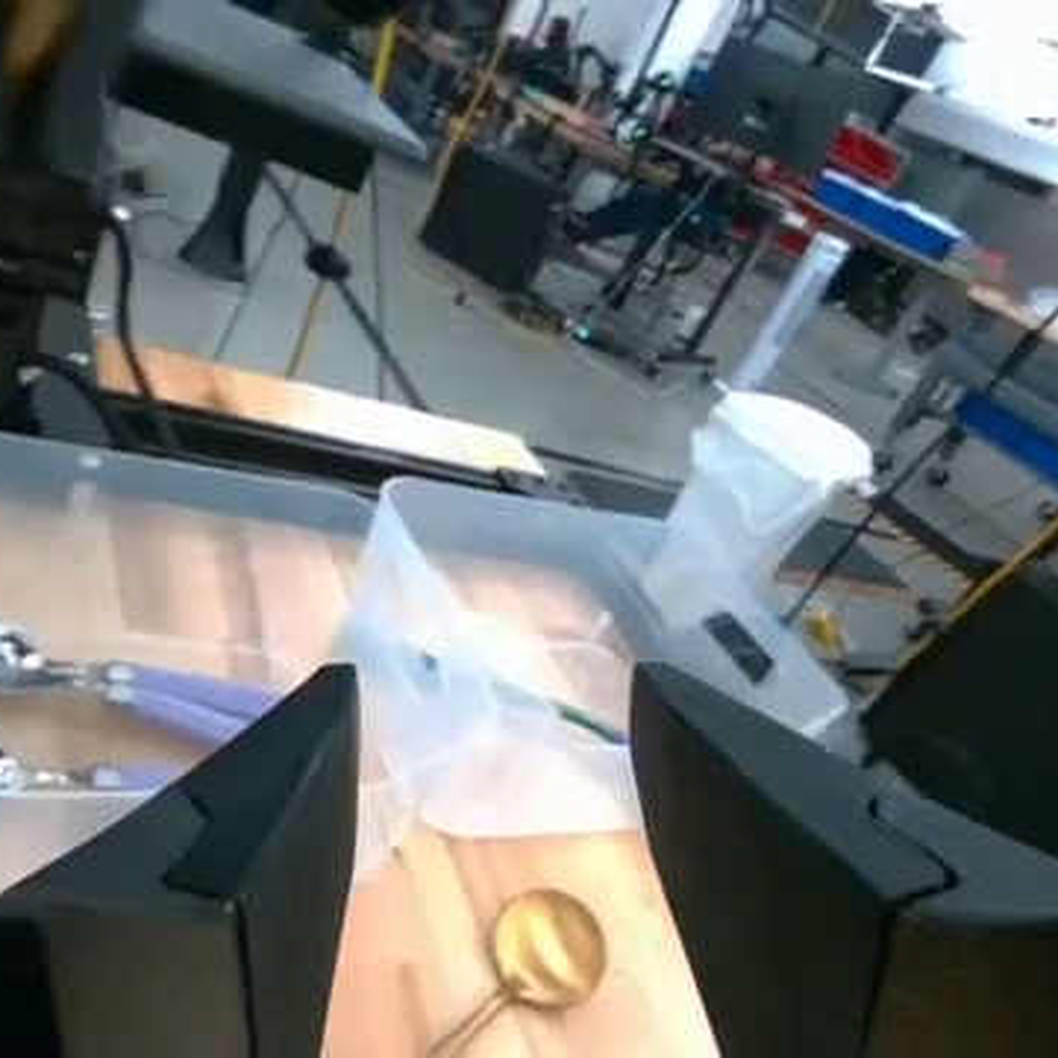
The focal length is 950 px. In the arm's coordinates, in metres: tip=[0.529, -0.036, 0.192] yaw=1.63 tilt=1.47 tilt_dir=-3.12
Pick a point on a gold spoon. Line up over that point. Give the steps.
Gold spoon: pixel (548, 930)
Going straight down, the gripper lands: below the image
Gap right in the image ~ 0.110 m
Gap up in the image ~ 0.145 m
Image right, in the arm's axes = (cos(yaw), sin(yaw)) = (cos(1.63), sin(1.63)) = (-0.059, 0.998)
Image up, in the arm's axes = (-sin(yaw), cos(yaw)) = (-0.998, -0.059)
Move = gap right * image right + gap up * image up = 0.110 * (-0.059, 0.998) + 0.145 * (-0.998, -0.059) = (-0.151, 0.101) m
Target = tip + move = (0.529, -0.036) + (-0.151, 0.101) = (0.378, 0.065) m
Length of the move = sqrt((-0.151)**2 + 0.101**2) = 0.182 m
Lined up already (within 0.02 m)? 0.182 >= 0.02, so no
